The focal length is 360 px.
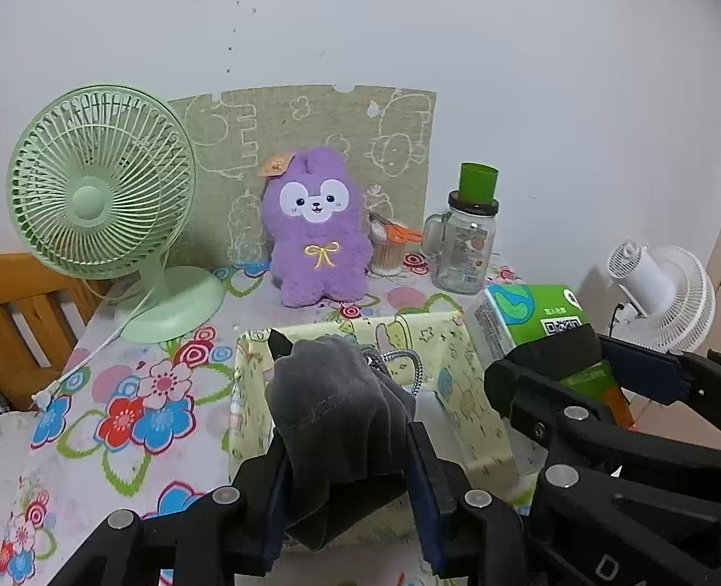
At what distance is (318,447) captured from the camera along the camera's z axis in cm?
9.4

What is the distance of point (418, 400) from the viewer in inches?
13.41

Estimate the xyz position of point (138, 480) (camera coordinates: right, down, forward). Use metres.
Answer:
(-0.205, 0.166, 0.248)

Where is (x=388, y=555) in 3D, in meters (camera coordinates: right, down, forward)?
(0.023, 0.197, 0.216)

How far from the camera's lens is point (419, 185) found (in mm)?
568

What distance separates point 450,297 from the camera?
1.693 ft

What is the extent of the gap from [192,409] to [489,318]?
31.6 cm

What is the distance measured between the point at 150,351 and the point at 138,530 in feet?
1.318

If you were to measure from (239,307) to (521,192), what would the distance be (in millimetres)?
529

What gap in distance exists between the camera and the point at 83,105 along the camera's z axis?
21.7 centimetres

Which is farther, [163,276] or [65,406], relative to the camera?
[163,276]

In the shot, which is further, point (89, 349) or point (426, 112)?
point (426, 112)

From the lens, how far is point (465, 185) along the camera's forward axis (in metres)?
0.454

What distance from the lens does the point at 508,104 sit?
50.7 centimetres

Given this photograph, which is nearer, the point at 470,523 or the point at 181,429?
the point at 470,523

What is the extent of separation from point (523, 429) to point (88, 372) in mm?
476

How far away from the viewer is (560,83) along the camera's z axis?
19.19 inches

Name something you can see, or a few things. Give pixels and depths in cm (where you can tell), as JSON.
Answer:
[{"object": "fabric bin", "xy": [466, 395], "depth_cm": 28.6}, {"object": "flowered tablecloth", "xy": [135, 425], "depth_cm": 29.8}, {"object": "grey drawstring pouch", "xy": [338, 425], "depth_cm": 9.7}, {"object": "braided cord", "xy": [419, 373]}]
